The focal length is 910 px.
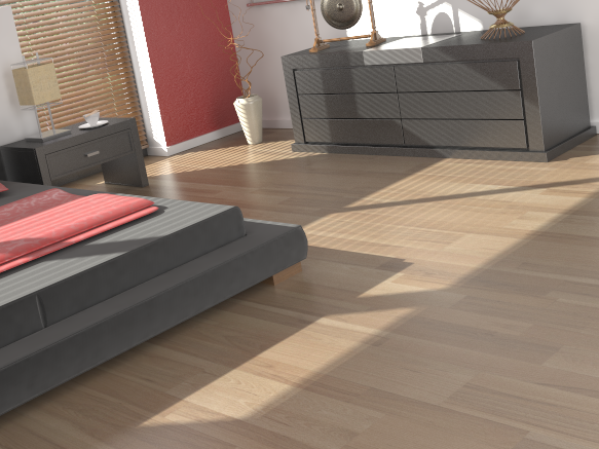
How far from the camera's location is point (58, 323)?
296cm

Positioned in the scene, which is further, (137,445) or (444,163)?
(444,163)

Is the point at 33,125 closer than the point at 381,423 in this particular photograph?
No

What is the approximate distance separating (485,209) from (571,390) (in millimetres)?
1650

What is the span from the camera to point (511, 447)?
2241mm

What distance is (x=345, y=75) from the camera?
5277 mm

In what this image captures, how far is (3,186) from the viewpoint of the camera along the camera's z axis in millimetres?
4425

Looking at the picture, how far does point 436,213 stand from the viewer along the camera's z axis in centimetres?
407

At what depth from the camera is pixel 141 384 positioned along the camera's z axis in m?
2.87

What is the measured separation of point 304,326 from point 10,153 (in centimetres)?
271

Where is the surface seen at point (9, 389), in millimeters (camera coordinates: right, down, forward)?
(-858, 489, 2694)

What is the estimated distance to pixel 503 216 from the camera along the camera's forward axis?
3.88 m

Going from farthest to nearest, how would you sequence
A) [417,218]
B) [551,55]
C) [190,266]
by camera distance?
[551,55], [417,218], [190,266]

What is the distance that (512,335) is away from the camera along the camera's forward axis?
281 cm

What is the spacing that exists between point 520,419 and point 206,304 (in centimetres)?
127

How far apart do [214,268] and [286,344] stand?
0.44 m

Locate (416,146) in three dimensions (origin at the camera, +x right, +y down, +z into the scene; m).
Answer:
(0.65, -0.44, 5.13)

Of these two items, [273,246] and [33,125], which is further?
[33,125]

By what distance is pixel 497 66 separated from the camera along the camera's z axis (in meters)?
4.59

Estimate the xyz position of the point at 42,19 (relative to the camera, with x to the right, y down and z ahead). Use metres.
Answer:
(-1.64, -1.31, 5.64)

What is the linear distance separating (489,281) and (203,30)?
149 inches

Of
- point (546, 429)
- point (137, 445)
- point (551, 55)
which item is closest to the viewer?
point (546, 429)

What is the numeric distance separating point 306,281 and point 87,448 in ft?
4.01
